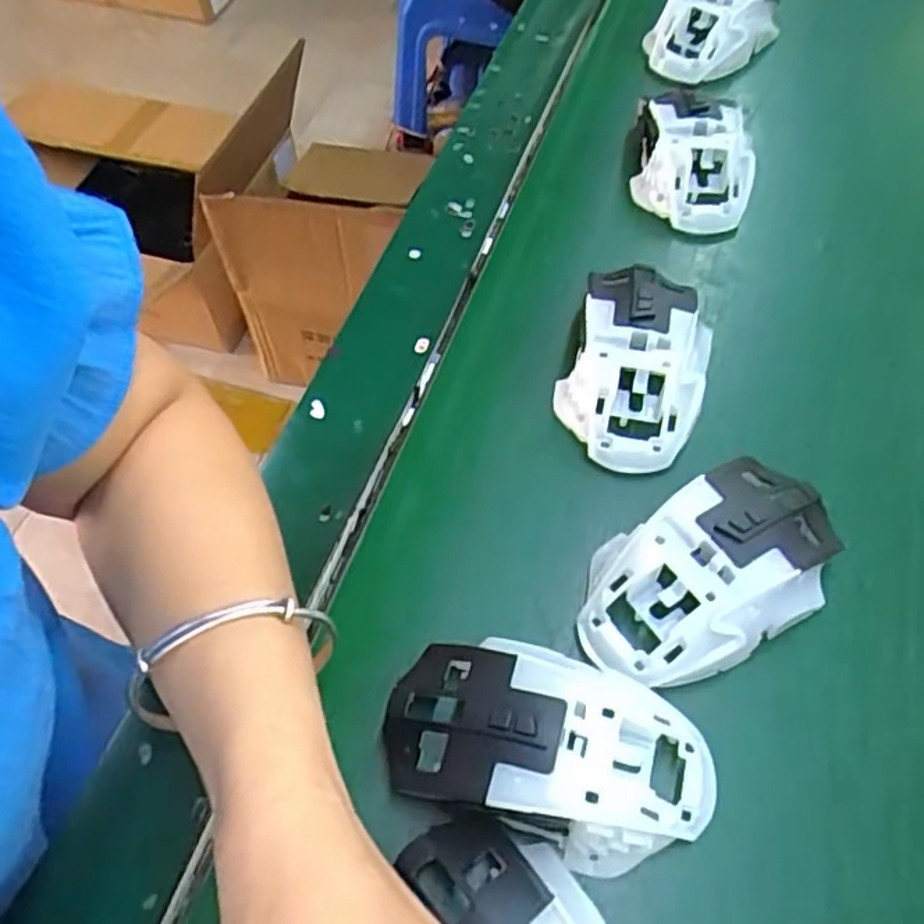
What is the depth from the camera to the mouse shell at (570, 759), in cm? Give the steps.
Edges: (396, 682), (708, 822)
True size across the line of sight ≈ 12.0 cm
Apparent size = √((708 - 396)² + (822 - 682)²) = 342 px
Focal length ≈ 800 px
Distance = focal length · true size / apparent size = 800 · 12.0 / 342 = 28.1 cm
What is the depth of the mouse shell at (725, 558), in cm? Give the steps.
Edges: (585, 656), (820, 496)
True size across the line of sight ≈ 11.3 cm
Apparent size = √((820 - 585)² + (656 - 496)²) = 284 px
Distance = focal length · true size / apparent size = 800 · 11.3 / 284 = 31.8 cm
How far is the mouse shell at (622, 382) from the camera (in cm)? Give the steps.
Edges: (633, 265), (632, 474)
True size across the line of sight ≈ 9.8 cm
Apparent size = √((633 - 632)² + (474 - 265)²) = 209 px
Distance = focal length · true size / apparent size = 800 · 9.8 / 209 = 37.5 cm
